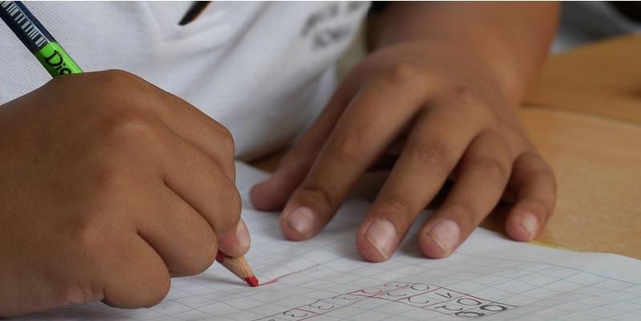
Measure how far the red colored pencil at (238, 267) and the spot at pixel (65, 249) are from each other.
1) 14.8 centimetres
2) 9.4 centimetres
2)
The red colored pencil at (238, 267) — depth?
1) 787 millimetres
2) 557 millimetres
2)
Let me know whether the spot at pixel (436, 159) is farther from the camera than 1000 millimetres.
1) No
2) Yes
1)
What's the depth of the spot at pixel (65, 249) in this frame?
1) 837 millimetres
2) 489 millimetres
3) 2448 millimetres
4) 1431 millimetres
2)
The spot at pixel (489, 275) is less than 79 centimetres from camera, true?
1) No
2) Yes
2)
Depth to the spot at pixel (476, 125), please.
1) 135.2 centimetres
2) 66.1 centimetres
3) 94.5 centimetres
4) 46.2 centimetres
2)
